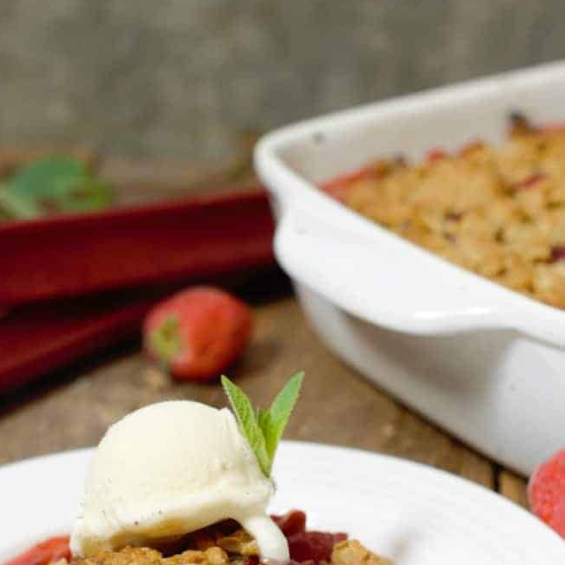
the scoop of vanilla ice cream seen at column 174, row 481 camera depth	57.2 centimeters
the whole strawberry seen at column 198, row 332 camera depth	80.7 centimeters
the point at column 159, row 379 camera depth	82.7 centimeters
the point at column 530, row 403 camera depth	65.7 centimeters
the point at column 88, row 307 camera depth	87.0 centimeters
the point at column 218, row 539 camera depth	57.5 centimeters
